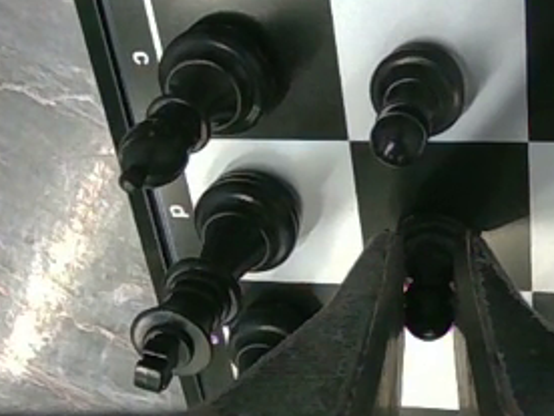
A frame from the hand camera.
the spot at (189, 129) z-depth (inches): 5.3
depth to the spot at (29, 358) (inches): 9.4
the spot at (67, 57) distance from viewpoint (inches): 7.2
